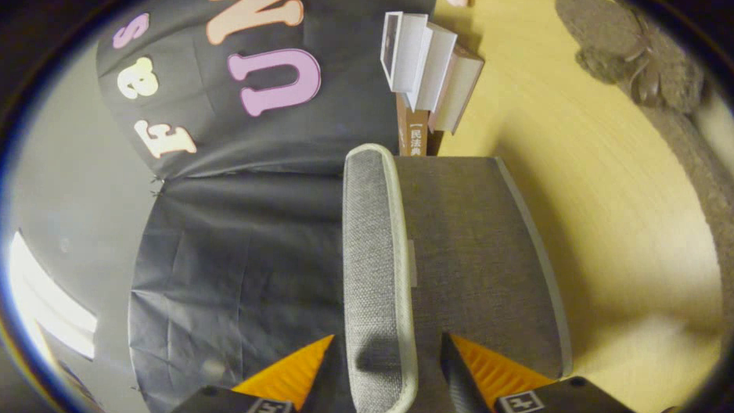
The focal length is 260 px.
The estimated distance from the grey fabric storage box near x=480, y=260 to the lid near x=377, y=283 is 0.083 meters.
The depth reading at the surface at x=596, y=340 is 0.105 meters.
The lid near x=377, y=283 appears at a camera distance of 0.139 meters.
